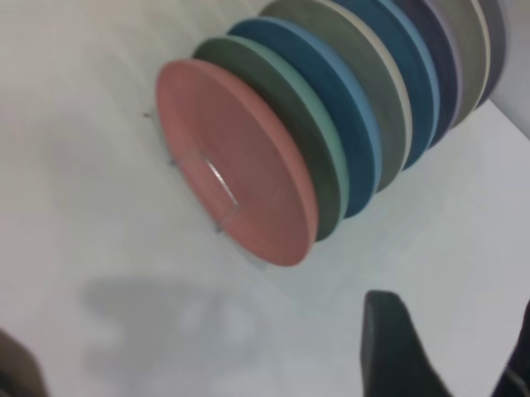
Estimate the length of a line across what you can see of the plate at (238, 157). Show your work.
Physical size: about 18.8 cm
Edges: (174, 62), (304, 256)
Apparent size = sqrt((304 - 174)^2 + (256 - 62)^2) = 234 px
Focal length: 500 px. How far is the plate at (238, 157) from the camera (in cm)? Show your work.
Distance = focal length * physical size / apparent size = 500 * 18.8 / 234 = 40.2 cm
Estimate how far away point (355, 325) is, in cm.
56.2
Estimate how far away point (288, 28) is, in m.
0.373
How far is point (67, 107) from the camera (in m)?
0.500
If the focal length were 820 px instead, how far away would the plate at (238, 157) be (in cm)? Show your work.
Distance = focal length * physical size / apparent size = 820 * 18.8 / 234 = 65.9 cm
